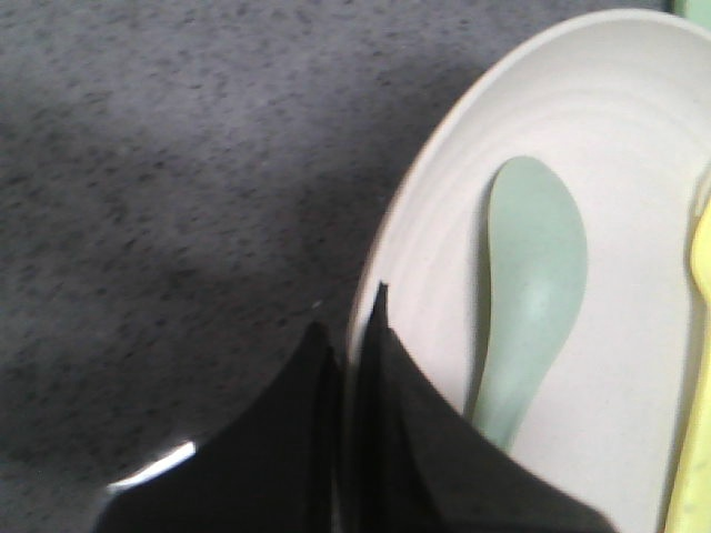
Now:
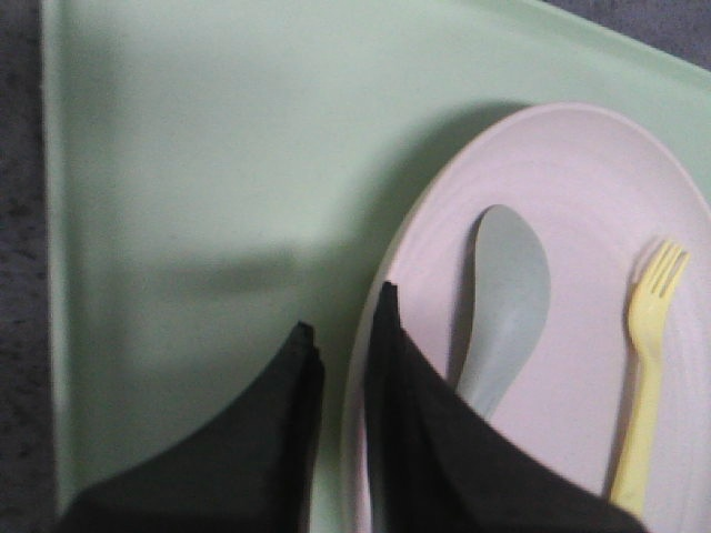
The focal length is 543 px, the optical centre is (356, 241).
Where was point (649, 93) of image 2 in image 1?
out of view
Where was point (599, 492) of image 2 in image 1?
out of view
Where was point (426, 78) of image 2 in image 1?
out of view
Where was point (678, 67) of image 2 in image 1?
out of view
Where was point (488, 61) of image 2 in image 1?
out of view
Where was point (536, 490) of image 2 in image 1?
on the gripper
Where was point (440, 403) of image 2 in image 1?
on the gripper
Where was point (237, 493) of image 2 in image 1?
on the gripper
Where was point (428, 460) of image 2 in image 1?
on the gripper
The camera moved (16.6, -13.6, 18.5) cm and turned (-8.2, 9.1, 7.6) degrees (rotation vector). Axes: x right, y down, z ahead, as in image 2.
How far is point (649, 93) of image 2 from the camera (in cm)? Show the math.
Same point in image 1: out of view, so can't triangulate
Depth by eye ~ 28.2 cm
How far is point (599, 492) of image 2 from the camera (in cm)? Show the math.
Same point in image 1: out of view, so can't triangulate
Depth by eye ~ 22.1 cm
